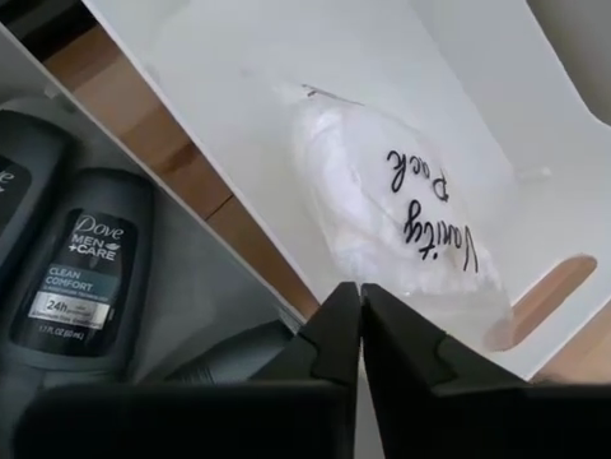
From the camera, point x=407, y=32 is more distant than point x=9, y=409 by 6.5 centimetres.
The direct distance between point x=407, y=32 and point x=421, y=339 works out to 17.7 centimetres.
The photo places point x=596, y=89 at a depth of 16.0 centimetres.
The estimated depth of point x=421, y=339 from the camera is 7.2 centimetres.
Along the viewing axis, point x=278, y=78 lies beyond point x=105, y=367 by 4.5 centimetres.
